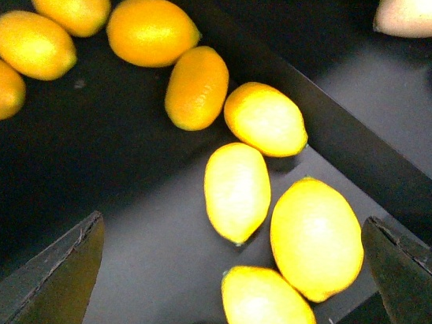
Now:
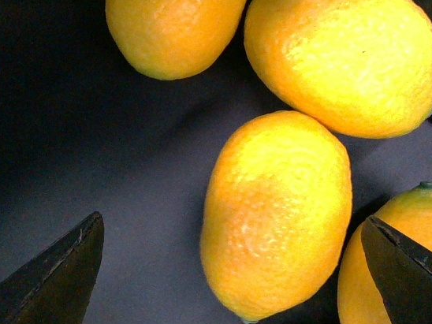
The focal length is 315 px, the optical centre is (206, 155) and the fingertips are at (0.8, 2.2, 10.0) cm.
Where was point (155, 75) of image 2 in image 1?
[184, 128]
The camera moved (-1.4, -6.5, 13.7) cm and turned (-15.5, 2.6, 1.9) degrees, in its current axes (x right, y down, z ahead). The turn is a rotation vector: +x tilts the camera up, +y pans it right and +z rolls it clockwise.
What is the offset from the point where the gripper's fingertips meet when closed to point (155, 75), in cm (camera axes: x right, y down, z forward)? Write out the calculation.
In image 1: (184, 128)
Lens distortion: small
Corrected for the turn = (184, 128) rotated by (15.5, -2.6, -1.9) degrees = (165, 39)
Shift in y = 39 − 75 = -36 px
Pixels from centre = 39 − 155 = -116 px
Depth = (focal length × move down − pixels from centre × move ahead) ÷ shift = (315 × (-6.5) − (-116) × 13.7) ÷ (-36) = (-2047.5 − (-1589.2)) ÷ (-36) = -458.3 ÷ (-36) = 12.7 cm
Right of the camera = (x − centre x) × depth ÷ focal length = (155 − 206) × 12.7 ÷ 315 = -2.1 cm
Down from the camera = (y − centre y) × depth ÷ focal length = (75 − 155) × 12.7 ÷ 315 = -3.2 cm
From the fingertips = (right, down, depth) − fingertips = (-2.1, -3.2, 12.7) − (0.8, 2.2, 10.0) = (-2.9, -5.4, 2.7) cm
Would the fingertips close on that exact spot? no
